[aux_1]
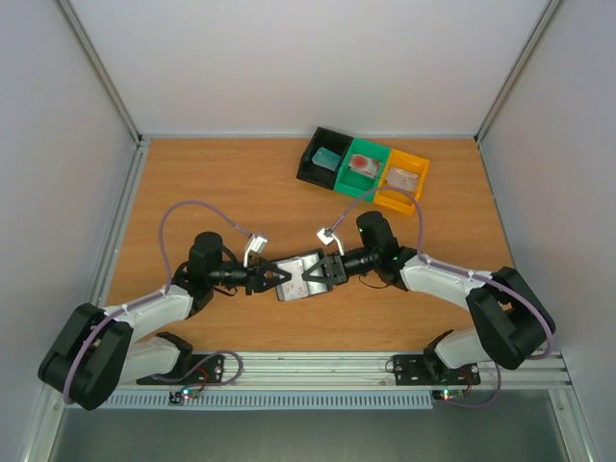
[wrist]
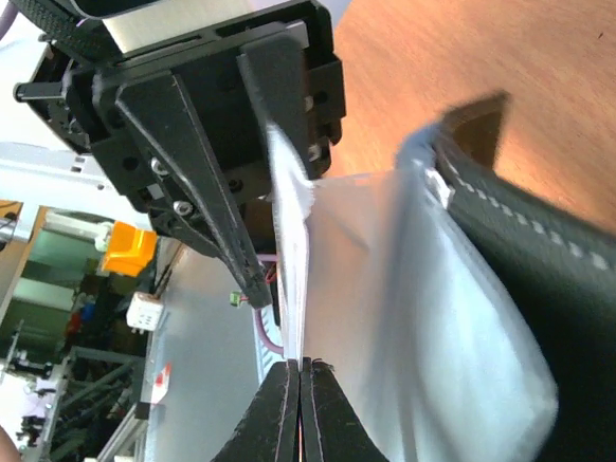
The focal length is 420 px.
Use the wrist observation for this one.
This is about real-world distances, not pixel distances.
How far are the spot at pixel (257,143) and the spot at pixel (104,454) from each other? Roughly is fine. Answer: 882 millimetres.
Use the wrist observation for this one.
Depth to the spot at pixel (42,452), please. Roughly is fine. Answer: 2681 millimetres.
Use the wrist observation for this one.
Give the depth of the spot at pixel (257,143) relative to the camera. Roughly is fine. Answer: 161 millimetres.
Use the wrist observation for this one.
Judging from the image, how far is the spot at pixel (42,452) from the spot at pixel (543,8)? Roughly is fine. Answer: 3483 millimetres.
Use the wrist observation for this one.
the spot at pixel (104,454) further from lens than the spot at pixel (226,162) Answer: Yes.
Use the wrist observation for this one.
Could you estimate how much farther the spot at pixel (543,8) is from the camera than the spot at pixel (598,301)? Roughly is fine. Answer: 188 millimetres.
